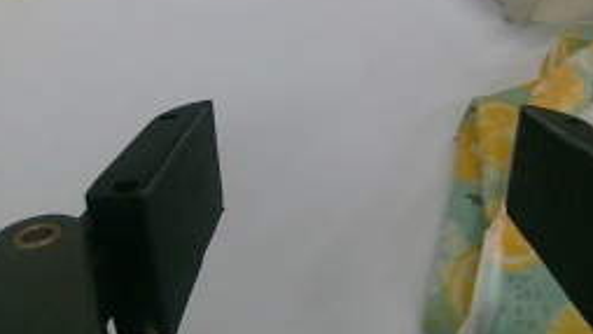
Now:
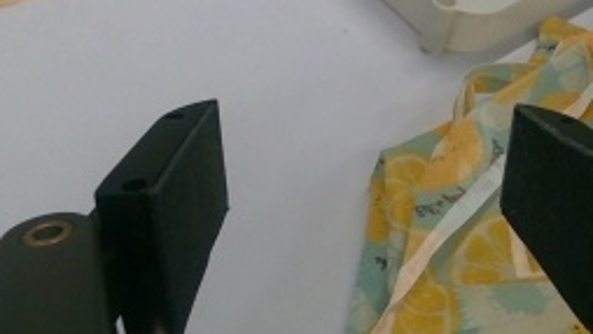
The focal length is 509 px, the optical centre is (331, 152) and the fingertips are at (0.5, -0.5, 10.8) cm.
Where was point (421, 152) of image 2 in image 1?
[510, 101]
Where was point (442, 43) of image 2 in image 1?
[526, 12]
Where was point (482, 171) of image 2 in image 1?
[583, 108]
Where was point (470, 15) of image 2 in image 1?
out of view
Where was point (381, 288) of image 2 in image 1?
[475, 218]
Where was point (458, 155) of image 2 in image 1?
[560, 93]
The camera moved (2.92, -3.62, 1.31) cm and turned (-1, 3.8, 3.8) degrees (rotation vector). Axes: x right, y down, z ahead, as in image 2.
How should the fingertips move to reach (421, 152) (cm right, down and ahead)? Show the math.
Same point in image 1: (510, 101)
Lens distortion: small
Corrected for the turn = (510, 101) rotated by (1, -3.8, -3.8) degrees = (469, 83)
Shift in y = 83 - 152 = -69 px
Pixels from centre = 83 - 152 = -69 px
Depth = (focal length * move down - pixels from centre * move ahead) / shift = (509 * (-3.62) - (-69) * 1.31) / (-69) = (-1842.58 - (-90.39)) / (-69) = -1752.19 / (-69) = 25.4 cm
Right of the camera = (x - centre x) * depth / focal length = (421 - 331) * 25.4 / 509 = 4.5 cm
Down from the camera = (y - centre y) * depth / focal length = (152 - 152) * 25.4 / 509 = 0.0 cm
From the fingertips = (right, down, depth) - fingertips = (4.5, 0.0, 25.4) - (0.5, -0.5, 10.8) = (4.0, 0.5, 14.6) cm
If I closed now, would that point be between the fingertips? no
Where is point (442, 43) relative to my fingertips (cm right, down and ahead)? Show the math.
Same point in image 1: (526, 12)
Lens distortion: small
Corrected for the turn = (526, 12) rotated by (1, -3.8, -3.8) degrees = (479, -6)
Shift in y = -6 - 43 = -49 px
Pixels from centre = -6 - 152 = -158 px
Depth = (focal length * move down - pixels from centre * move ahead) / shift = (509 * (-3.62) - (-158) * 1.31) / (-49) = (-1842.58 - (-206.98)) / (-49) = -1635.6 / (-49) = 33.4 cm
Right of the camera = (x - centre x) * depth / focal length = (442 - 331) * 33.4 / 509 = 7.3 cm
Down from the camera = (y - centre y) * depth / focal length = (43 - 152) * 33.4 / 509 = -7.2 cm
From the fingertips = (right, down, depth) - fingertips = (7.3, -7.2, 33.4) - (0.5, -0.5, 10.8) = (6.8, -6.7, 22.6) cm
If I closed now, would that point be between the fingertips? no
